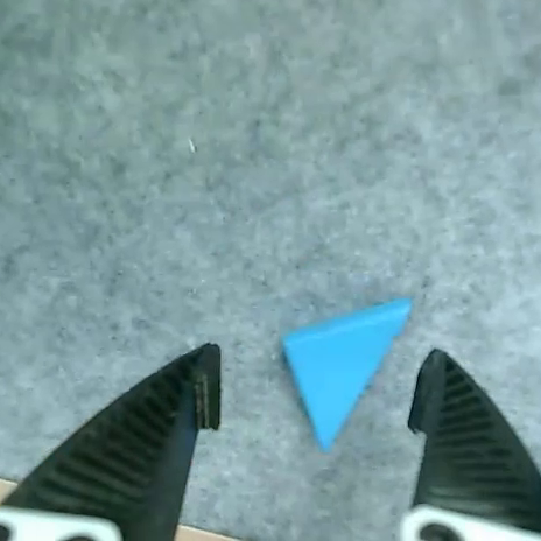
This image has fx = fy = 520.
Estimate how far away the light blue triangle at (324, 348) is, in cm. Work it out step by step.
Actual size ≈ 2.3 cm
Opposite edges: (295, 331), (371, 377)
Size in pixels = √((371 − 295)² + (377 − 331)²) = 89 px
Distance from the camera = focal length × actual size ÷ size in pixels = 520 × 2.3 ÷ 89 = 13.4 cm
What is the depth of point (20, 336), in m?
0.15
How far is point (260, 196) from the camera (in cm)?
13.9
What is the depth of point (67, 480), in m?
0.08
